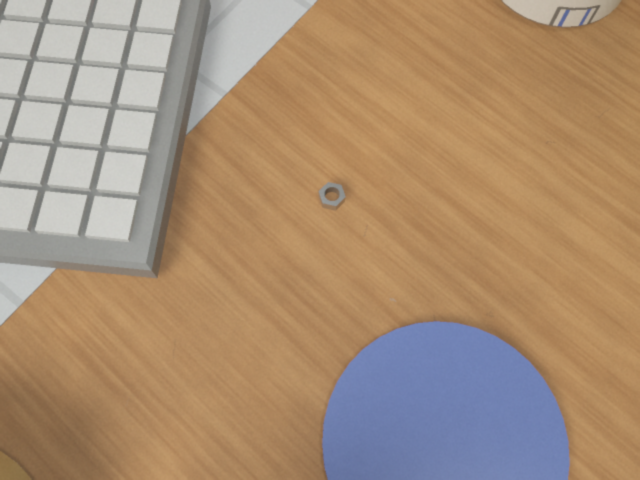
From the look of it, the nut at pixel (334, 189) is 10 inches from the camera.
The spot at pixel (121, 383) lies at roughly 9 inches from the camera.
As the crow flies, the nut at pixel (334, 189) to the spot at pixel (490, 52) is 4 inches.
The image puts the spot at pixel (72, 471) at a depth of 9 inches.
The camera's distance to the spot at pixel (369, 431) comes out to 9 inches.
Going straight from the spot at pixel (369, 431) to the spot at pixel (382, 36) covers 7 inches.
